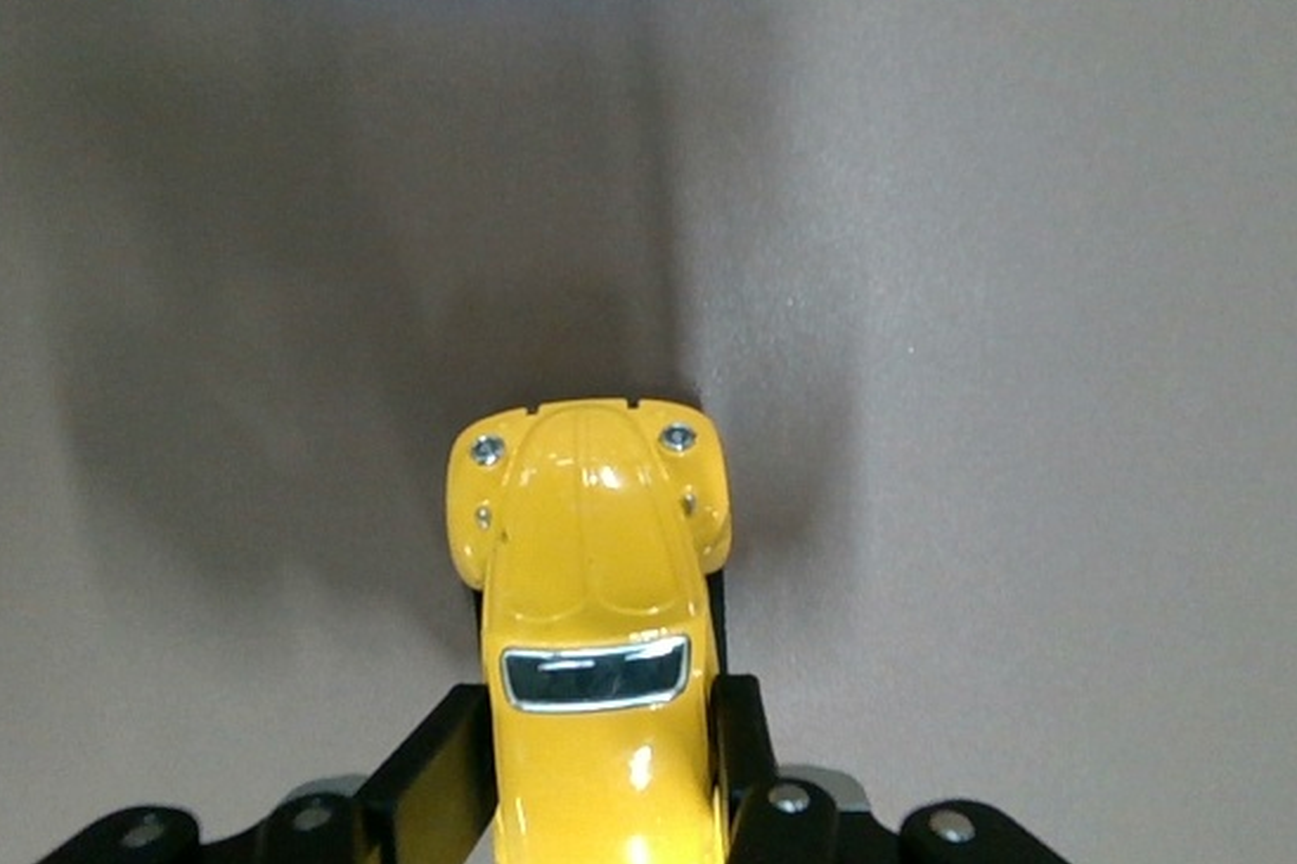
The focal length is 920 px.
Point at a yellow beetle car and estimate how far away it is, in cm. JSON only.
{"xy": [585, 505], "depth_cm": 14.0}
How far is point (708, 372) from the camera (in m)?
0.161
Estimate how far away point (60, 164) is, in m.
0.147
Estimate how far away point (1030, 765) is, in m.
0.186
